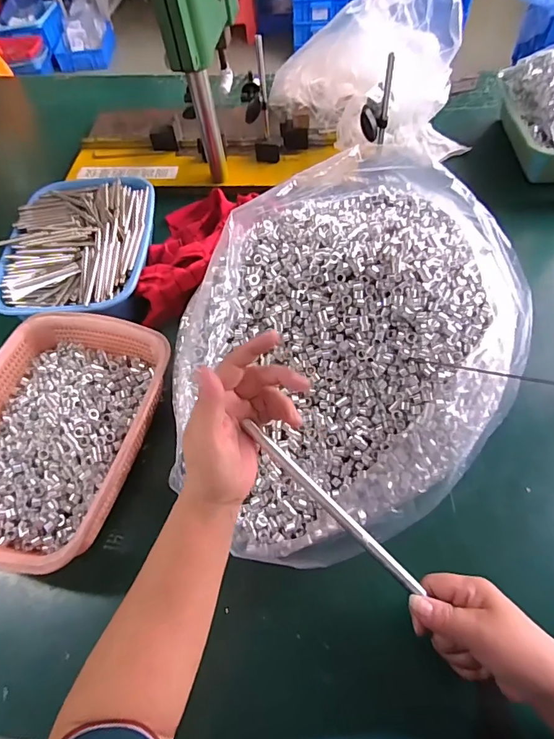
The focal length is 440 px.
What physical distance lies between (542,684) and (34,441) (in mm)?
527

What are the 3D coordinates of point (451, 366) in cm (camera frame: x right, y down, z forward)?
(18.2, -0.3, 45.9)

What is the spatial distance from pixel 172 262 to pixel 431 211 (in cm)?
37.0

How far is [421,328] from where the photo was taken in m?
0.485

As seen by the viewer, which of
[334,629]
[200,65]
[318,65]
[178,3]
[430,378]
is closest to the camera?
[334,629]

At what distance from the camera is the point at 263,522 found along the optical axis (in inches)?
17.91

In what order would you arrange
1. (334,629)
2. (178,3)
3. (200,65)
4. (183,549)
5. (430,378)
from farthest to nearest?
(200,65) → (178,3) → (430,378) → (334,629) → (183,549)

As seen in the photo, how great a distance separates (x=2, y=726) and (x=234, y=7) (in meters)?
0.907

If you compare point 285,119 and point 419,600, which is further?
point 285,119

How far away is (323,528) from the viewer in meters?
0.442

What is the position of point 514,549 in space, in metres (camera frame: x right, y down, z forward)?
(0.248, 0.189, 0.460)

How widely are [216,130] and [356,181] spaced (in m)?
0.253

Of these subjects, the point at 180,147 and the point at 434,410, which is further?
the point at 180,147

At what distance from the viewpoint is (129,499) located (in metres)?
0.506

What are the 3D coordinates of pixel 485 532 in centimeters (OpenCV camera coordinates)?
(22.3, 17.5, 46.9)

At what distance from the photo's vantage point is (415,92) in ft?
2.360

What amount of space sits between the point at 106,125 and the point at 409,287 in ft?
2.400

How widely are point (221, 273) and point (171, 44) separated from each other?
0.304 metres

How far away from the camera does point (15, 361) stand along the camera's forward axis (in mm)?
555

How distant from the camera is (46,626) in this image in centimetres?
43.4

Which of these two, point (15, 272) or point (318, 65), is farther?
point (318, 65)

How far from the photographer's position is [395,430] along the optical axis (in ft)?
1.560

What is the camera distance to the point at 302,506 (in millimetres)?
457
